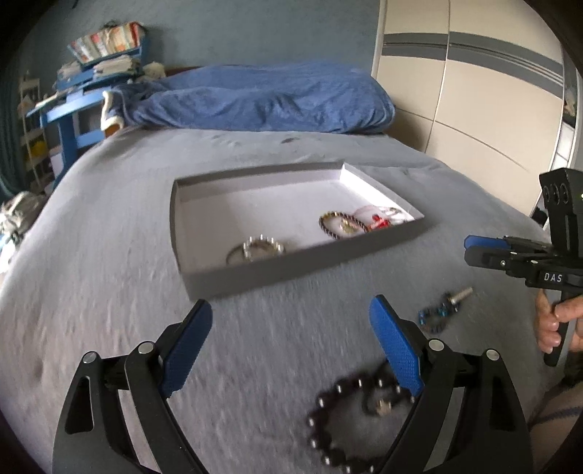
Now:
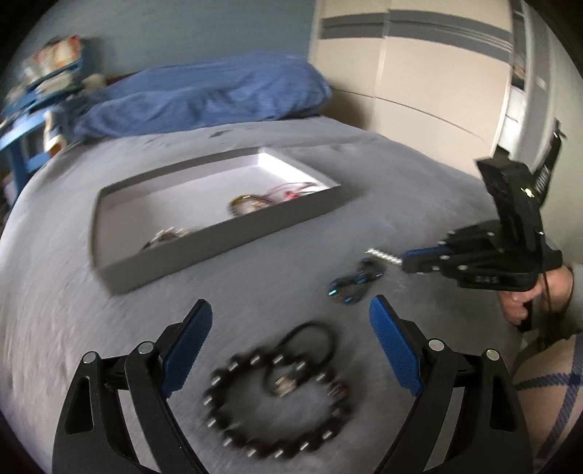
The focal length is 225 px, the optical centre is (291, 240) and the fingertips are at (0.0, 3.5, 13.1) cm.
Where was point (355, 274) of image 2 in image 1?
[438, 306]
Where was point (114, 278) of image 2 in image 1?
[203, 283]
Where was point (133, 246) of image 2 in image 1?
[219, 248]
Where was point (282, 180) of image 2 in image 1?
[366, 201]
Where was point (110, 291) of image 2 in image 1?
[189, 295]
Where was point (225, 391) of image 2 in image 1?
[329, 412]
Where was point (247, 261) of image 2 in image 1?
[343, 283]
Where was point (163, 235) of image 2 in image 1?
[255, 241]
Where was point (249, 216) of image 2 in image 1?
[349, 239]
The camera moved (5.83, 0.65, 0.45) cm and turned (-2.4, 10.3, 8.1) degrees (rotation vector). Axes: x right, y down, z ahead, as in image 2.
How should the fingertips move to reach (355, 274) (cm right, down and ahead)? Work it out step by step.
Match in image 1: (438, 306)
Lens distortion: too large to triangulate
Estimated depth ≈ 20.6 cm
Right of the camera ≈ 6.0 cm
Down from the camera ≈ 3.2 cm
From the fingertips = (right, down, depth) - fingertips = (6.0, 3.2, 20.6) - (0.0, 3.5, 13.1) = (6.0, -0.3, 7.5) cm
Is that point where the fingertips would close? no
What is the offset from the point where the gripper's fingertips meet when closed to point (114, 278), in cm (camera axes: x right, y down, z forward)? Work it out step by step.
Match in image 1: (203, 283)
Lens distortion: too large to triangulate
Estimated depth ≈ 14.4 cm
Right of the camera ≈ -14.9 cm
Down from the camera ≈ 3.2 cm
From the fingertips = (right, down, depth) - fingertips = (-14.9, 3.2, 14.4) - (0.0, 3.5, 13.1) = (-14.9, -0.3, 1.3) cm
Is that point where the fingertips would close? no
